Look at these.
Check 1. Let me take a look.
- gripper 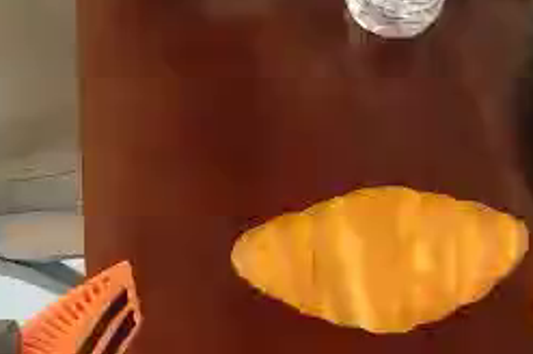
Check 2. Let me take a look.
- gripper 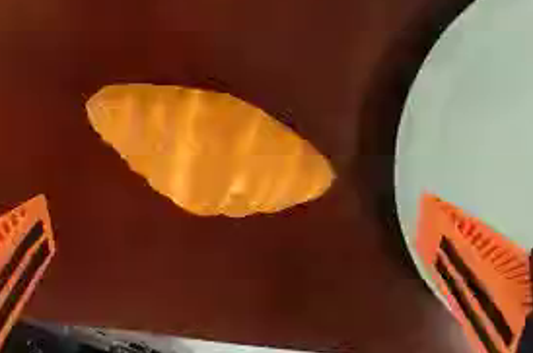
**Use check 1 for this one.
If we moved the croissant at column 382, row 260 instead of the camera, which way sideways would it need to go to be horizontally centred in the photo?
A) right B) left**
B)

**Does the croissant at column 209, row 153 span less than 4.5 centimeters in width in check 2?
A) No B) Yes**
A)

